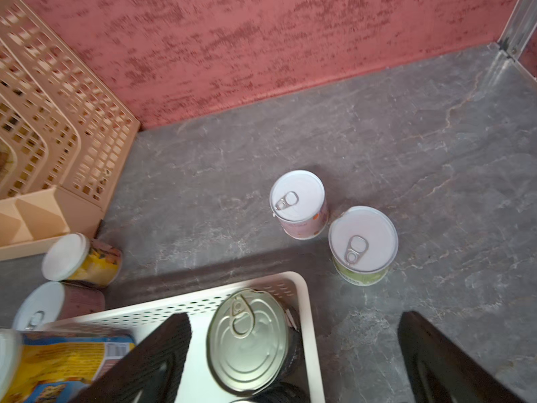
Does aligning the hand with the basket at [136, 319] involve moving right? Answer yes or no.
no
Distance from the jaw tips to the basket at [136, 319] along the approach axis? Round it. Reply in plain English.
Moving straight along its axis, the tool tip reaches the level of the basket at [136, 319] after 13 centimeters.
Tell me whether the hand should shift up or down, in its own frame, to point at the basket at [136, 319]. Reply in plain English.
In gripper coordinates, the vertical direction toward the basket at [136, 319] is down.
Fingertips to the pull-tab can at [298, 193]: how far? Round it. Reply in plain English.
Measured from the fingertips, the pull-tab can at [298, 193] is 22 centimeters away.
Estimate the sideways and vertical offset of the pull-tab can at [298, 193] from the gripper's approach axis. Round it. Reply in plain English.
The in-plane displacement from the gripper axis to the pull-tab can at [298, 193] amounts to 1 centimeter to the right and 5 centimeters down.
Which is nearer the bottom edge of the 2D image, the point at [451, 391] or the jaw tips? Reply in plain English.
The point at [451, 391] is nearer the bottom of the 2D image than the jaw tips.
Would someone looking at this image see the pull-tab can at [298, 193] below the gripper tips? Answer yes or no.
No.
